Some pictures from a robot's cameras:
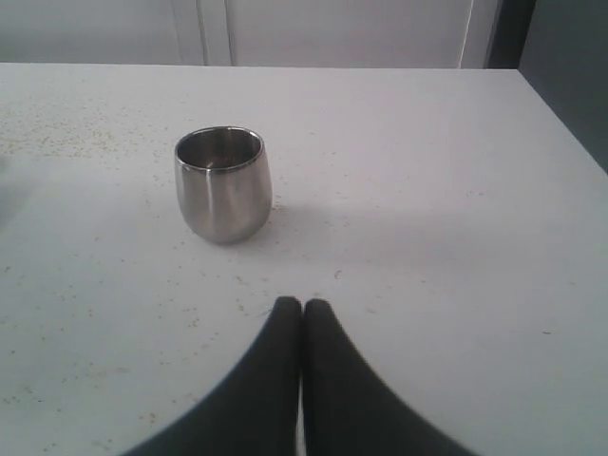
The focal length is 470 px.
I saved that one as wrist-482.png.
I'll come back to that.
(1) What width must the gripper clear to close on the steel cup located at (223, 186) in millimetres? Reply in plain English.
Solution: Approximately 74 mm.
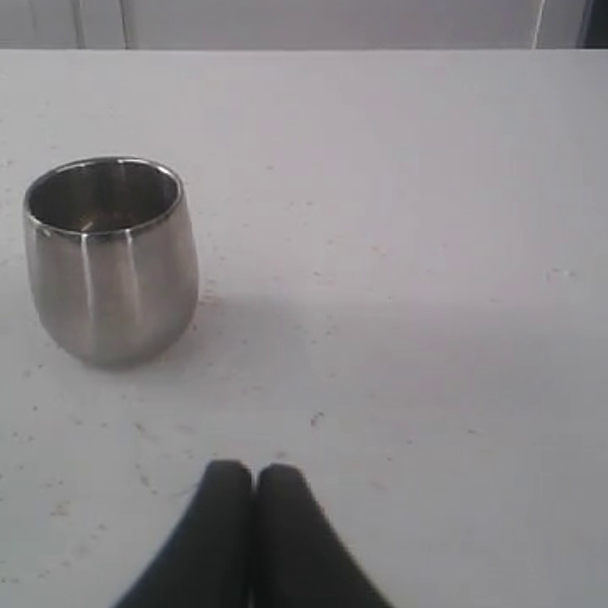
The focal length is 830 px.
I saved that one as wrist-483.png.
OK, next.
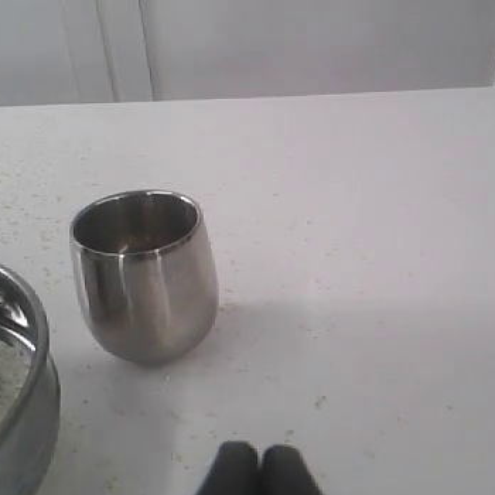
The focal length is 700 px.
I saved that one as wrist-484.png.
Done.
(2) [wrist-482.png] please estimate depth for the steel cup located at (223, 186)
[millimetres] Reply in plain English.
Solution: About 352 mm.
